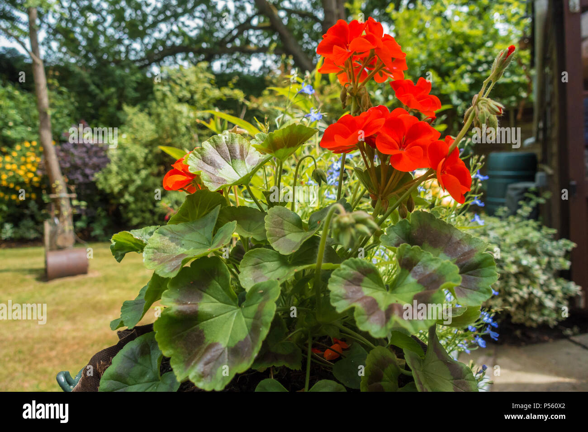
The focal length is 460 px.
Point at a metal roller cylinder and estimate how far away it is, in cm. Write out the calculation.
Location: (65, 263)
Edge pixels: (45, 266), (87, 259)
Apparent size = sqrt((87 - 45)**2 + (266 - 259)**2) = 43 px
Physical size ~ 44.2 cm
Distance = focal length * physical size / apparent size = 460 * 44.2 / 43 = 472.8 cm
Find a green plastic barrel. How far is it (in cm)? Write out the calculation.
Location: (507, 175)
Edge pixels: (486, 209), (525, 152)
Apparent size = sqrt((525 - 486)**2 + (209 - 152)**2) = 69 px
Physical size ~ 68.9 cm
Distance = focal length * physical size / apparent size = 460 * 68.9 / 69 = 459.3 cm
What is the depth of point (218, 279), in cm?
124.5
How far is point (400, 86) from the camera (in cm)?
135.0
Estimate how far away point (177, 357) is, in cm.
119.1
